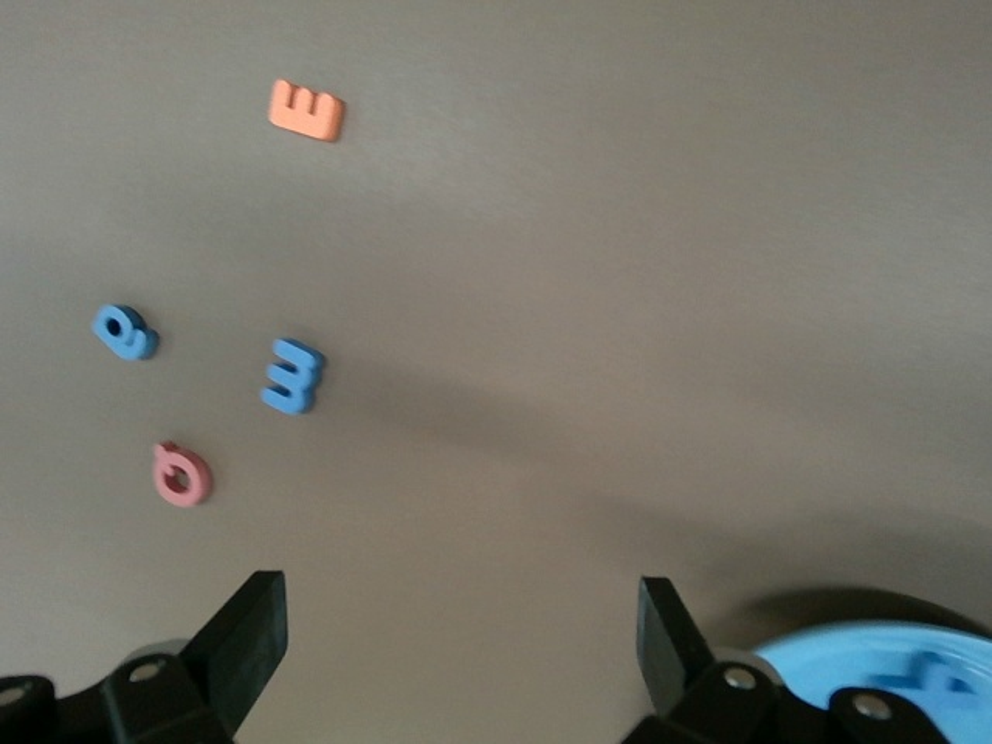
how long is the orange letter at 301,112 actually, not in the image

34mm

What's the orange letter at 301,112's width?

19mm

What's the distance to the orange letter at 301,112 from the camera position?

277mm

